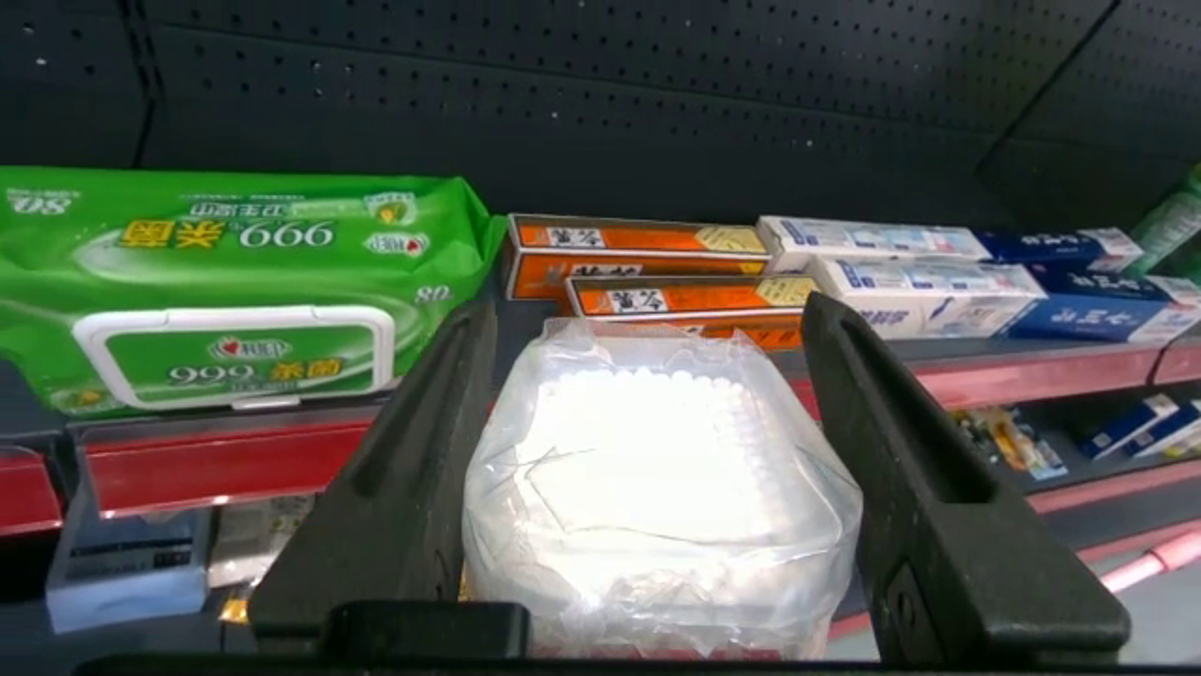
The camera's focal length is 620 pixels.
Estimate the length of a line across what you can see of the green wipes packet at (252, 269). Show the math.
Actual size: about 10.1 cm
Edges: (252, 175), (252, 399)
Size in pixels = 399 - 175 = 224 px
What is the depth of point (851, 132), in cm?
66.9
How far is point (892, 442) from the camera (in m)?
0.093
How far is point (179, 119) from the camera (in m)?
0.448
